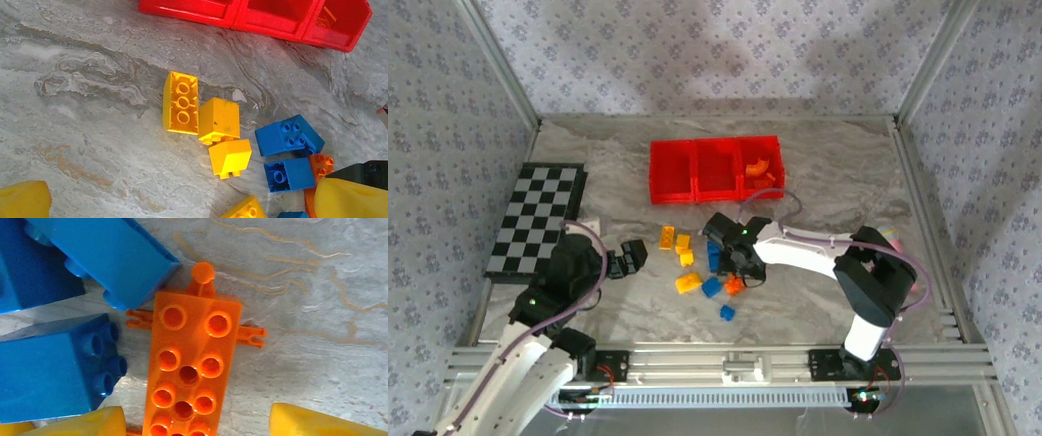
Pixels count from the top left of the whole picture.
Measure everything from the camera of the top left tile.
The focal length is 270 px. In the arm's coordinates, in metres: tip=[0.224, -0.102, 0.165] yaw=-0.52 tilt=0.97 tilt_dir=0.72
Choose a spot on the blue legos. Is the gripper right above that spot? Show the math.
Blue legos: at (289, 136)
Spot straight below the gripper: (102, 211)
Offset right in the picture ≈ 0.188 m
Offset up in the picture ≈ 0.079 m
Picture right, in the arm's axes = (cos(yaw), sin(yaw)) = (cos(-0.52), sin(-0.52)) = (0.868, -0.497)
Picture up, in the arm's axes = (-sin(yaw), cos(yaw)) = (0.497, 0.868)
Move = offset right · picture right + offset up · picture up = 0.188 · (0.868, -0.497) + 0.079 · (0.497, 0.868) = (0.202, -0.025) m
Goal = tip + move = (0.224, -0.102) + (0.202, -0.025) = (0.426, -0.127) m
Length of the move = √(0.202² + (-0.025)²) = 0.204 m
Lined up (within 0.02 m)? 0.204 ≥ 0.02, so no
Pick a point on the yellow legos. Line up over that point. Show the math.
Yellow legos: at (219, 120)
Spot straight below the gripper: (102, 211)
Offset right in the picture ≈ 0.100 m
Offset up in the picture ≈ 0.085 m
Picture right, in the arm's axes = (cos(yaw), sin(yaw)) = (cos(-0.52), sin(-0.52)) = (0.868, -0.497)
Picture up, in the arm's axes = (-sin(yaw), cos(yaw)) = (0.497, 0.868)
Move = offset right · picture right + offset up · picture up = 0.100 · (0.868, -0.497) + 0.085 · (0.497, 0.868) = (0.129, 0.024) m
Goal = tip + move = (0.224, -0.102) + (0.129, 0.024) = (0.353, -0.078) m
Length of the move = √(0.129² + 0.024²) = 0.131 m
Already lined up (within 0.02 m)? 0.131 ≥ 0.02, so no
